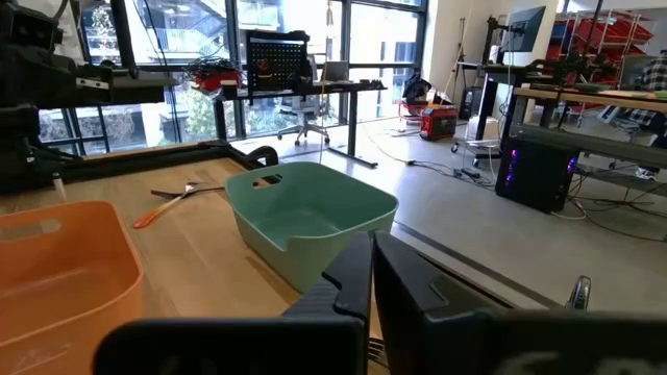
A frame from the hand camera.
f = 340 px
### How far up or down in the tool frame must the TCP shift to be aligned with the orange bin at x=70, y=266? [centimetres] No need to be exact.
15 centimetres down.

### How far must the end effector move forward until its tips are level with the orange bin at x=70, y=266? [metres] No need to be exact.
Approximately 0.22 metres.

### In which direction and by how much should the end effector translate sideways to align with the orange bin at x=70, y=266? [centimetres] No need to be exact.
31 centimetres left.

